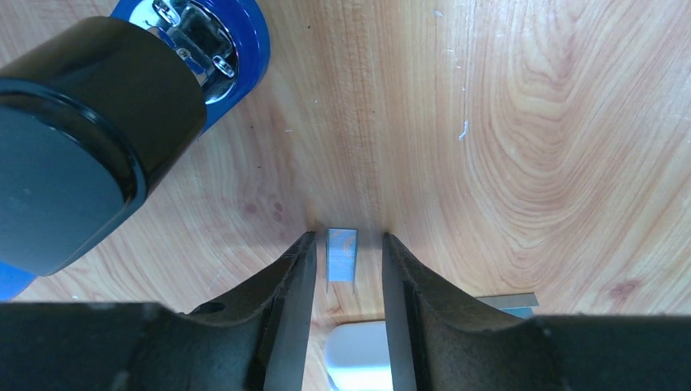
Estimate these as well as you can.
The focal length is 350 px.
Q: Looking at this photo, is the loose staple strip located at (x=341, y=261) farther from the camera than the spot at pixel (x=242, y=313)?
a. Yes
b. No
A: a.
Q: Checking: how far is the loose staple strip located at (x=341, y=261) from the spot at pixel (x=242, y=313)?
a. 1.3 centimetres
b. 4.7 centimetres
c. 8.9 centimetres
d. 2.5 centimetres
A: c.
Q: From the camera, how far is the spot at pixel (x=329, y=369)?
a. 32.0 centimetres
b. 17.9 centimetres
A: b.
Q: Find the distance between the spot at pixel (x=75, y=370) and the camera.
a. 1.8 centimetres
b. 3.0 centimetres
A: b.
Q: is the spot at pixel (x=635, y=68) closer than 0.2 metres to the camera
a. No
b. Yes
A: b.
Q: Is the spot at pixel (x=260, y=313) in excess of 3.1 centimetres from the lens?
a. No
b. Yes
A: b.
